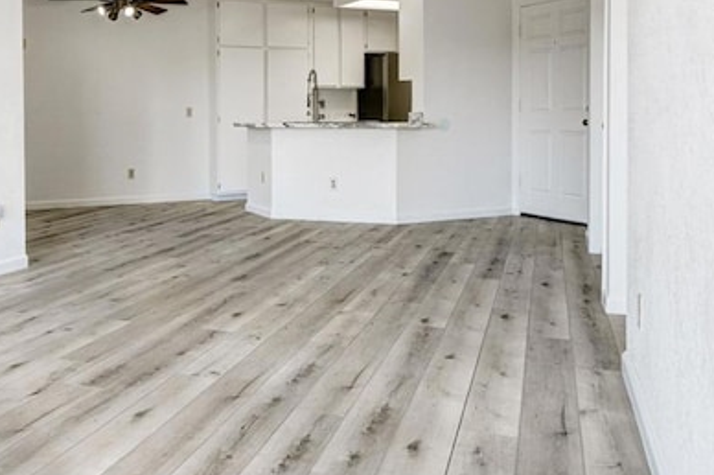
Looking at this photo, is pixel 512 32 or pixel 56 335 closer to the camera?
pixel 56 335

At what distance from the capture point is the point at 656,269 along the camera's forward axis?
6.78 ft

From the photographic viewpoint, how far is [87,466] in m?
2.03

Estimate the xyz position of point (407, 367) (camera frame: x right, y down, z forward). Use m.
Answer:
(0.19, 0.49, 2.92)

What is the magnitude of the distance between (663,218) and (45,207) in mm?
7242

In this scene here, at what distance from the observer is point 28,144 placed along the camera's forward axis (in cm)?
770

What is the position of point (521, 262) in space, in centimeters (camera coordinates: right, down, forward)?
(107, 16, 503)

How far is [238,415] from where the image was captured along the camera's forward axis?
2.42 m

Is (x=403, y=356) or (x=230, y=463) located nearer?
(x=230, y=463)

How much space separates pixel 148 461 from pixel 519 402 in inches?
49.0

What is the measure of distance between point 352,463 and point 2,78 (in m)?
3.54

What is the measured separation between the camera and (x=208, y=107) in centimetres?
857

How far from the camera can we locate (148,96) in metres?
8.26

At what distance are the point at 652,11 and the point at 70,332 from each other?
8.67 ft

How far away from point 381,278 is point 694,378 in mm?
3009

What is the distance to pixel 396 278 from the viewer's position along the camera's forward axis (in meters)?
4.49

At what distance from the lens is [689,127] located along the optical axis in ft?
5.18

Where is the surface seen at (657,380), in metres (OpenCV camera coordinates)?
(0.78, 0.37, 2.05)

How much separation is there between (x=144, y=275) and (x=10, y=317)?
41.6 inches

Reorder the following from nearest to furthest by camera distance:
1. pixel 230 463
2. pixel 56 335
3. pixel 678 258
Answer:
pixel 678 258, pixel 230 463, pixel 56 335

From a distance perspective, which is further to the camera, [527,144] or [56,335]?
[527,144]

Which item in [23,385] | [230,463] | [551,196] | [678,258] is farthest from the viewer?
[551,196]

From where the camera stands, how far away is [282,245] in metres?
5.62
